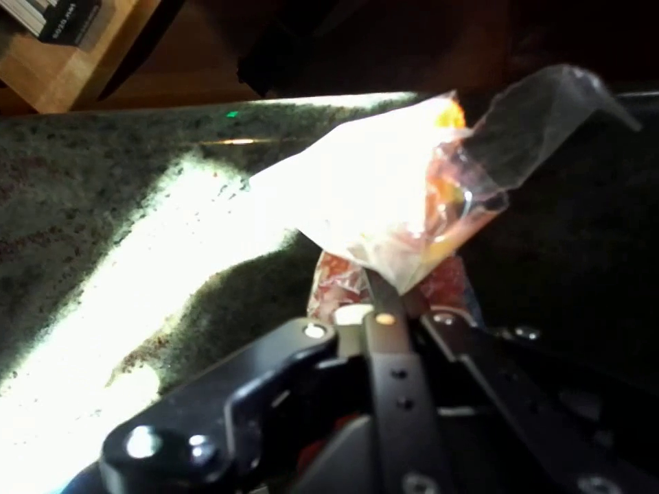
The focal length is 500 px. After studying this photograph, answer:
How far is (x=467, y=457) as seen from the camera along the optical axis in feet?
0.287

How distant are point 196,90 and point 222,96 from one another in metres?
0.066

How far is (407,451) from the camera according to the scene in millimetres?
77

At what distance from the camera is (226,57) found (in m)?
1.114

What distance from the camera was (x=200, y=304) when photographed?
0.259 metres

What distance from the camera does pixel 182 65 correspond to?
3.726 feet

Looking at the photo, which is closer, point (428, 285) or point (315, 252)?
point (428, 285)

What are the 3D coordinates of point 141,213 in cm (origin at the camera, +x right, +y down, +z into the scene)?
(-9.5, -1.7, 24.8)

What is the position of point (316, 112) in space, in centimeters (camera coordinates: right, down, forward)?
(-0.6, -6.0, 22.6)

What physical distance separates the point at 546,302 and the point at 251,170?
0.483 ft

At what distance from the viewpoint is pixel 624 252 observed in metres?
0.225

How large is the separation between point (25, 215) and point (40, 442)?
0.150 m

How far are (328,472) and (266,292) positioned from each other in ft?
0.566

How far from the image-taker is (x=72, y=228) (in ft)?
0.836

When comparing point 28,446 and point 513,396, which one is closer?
point 513,396

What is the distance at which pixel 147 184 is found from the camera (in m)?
0.242
